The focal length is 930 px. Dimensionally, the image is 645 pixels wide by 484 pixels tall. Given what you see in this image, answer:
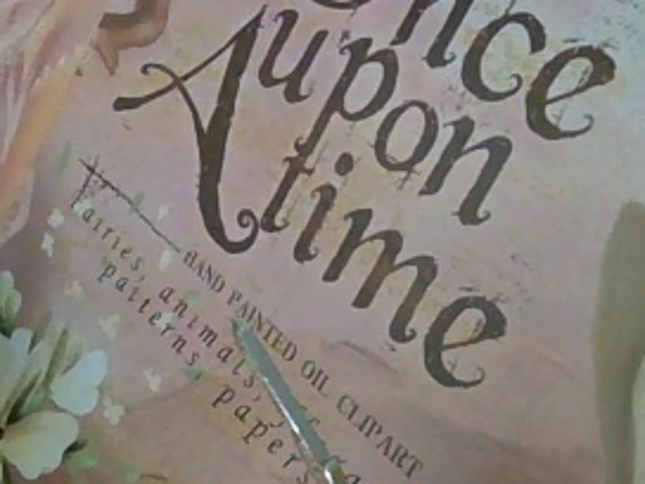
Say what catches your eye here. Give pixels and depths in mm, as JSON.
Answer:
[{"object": "key", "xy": [309, 437], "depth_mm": 103}]

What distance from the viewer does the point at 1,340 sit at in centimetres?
15.0

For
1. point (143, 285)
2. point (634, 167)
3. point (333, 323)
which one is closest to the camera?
point (634, 167)

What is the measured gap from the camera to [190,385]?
0.400ft

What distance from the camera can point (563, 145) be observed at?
9.3 centimetres

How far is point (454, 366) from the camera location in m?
0.097

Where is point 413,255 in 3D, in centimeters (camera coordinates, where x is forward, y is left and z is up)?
(10.2, -1.0, -0.1)

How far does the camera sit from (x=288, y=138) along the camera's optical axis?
11.7cm

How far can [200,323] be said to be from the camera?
0.122 meters

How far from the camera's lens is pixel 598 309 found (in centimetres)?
8.8

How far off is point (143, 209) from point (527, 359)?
0.064m

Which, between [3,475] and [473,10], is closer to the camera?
[473,10]

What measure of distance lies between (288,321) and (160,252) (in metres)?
0.026

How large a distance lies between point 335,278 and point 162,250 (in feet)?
0.102

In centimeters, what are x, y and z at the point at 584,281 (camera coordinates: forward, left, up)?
(8.9, -2.6, -0.4)

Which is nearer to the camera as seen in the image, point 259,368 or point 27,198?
point 259,368

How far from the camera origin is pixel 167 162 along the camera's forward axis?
131 mm
